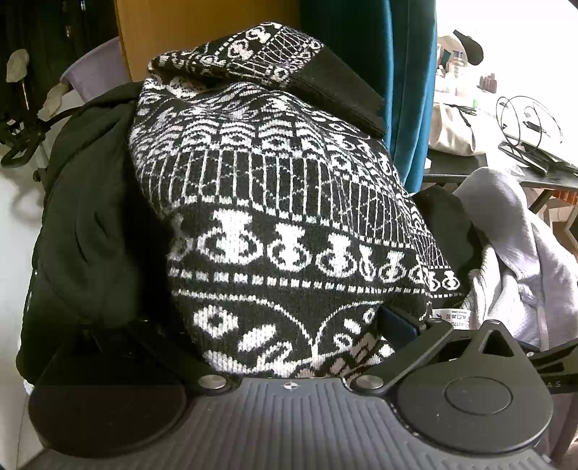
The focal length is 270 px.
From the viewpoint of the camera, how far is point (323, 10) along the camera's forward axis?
22.3cm

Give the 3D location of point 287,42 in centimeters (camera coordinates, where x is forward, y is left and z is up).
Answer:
(19.0, 0.4, 17.0)

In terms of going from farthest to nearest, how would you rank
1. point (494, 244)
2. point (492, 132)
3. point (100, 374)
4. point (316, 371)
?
point (492, 132)
point (494, 244)
point (316, 371)
point (100, 374)

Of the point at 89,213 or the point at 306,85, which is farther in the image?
the point at 306,85

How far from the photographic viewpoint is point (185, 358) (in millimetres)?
71

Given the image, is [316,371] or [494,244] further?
[494,244]

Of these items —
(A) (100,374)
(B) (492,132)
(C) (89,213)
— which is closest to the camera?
(A) (100,374)

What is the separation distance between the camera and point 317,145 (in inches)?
4.88

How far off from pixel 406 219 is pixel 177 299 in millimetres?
137

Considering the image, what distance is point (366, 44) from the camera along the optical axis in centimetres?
23.3

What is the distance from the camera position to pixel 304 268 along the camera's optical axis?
10.6 centimetres

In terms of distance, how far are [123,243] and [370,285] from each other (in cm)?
13.6

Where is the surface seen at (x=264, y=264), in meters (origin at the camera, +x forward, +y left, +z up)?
(0.097, 0.010, -0.009)

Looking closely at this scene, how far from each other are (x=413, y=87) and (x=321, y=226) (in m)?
0.274

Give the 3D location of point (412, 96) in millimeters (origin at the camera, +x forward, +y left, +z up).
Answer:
(280, -151, 177)

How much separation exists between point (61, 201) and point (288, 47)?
21.7 cm

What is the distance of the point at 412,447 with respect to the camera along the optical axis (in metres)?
0.037

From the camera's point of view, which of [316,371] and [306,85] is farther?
[306,85]

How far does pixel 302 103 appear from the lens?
170 millimetres

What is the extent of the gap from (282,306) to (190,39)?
374mm

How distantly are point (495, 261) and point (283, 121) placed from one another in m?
0.236

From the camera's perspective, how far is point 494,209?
243mm

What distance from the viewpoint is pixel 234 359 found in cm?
8.5
